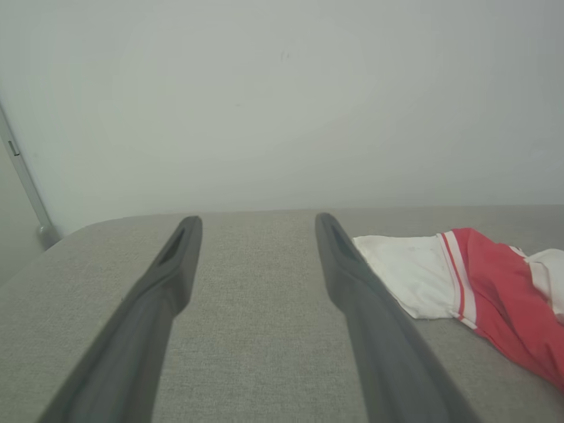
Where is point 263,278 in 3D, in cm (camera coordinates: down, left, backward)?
(7.7, 2.2, -33.0)

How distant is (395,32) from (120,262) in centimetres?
61.5

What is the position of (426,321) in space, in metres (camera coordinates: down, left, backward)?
(0.102, -0.133, -0.271)

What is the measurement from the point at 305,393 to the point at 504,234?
1.159 ft

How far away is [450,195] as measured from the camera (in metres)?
0.676

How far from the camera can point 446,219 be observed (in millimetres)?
447

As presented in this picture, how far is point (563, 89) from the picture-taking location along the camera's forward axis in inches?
22.37

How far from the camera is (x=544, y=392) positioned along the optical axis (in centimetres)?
21.1

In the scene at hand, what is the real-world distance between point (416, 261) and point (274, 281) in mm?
170

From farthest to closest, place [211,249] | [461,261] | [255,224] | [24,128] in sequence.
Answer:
[24,128], [255,224], [211,249], [461,261]

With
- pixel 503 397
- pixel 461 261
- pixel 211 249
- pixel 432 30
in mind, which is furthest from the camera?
pixel 432 30

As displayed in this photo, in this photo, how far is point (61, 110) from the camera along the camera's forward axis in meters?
0.609

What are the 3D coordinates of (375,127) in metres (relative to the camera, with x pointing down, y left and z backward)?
(-0.179, -0.196, -0.611)

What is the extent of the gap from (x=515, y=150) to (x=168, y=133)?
0.765m

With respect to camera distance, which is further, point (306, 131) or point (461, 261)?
point (306, 131)

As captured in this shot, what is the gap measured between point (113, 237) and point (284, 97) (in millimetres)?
414

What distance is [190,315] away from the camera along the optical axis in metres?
0.286

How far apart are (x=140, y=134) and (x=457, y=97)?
68.2 centimetres

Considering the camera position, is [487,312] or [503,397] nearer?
[503,397]

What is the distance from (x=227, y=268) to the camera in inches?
13.81

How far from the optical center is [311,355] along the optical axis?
24.5cm

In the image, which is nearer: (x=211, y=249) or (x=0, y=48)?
(x=211, y=249)

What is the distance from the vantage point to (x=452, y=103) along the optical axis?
1.926 ft
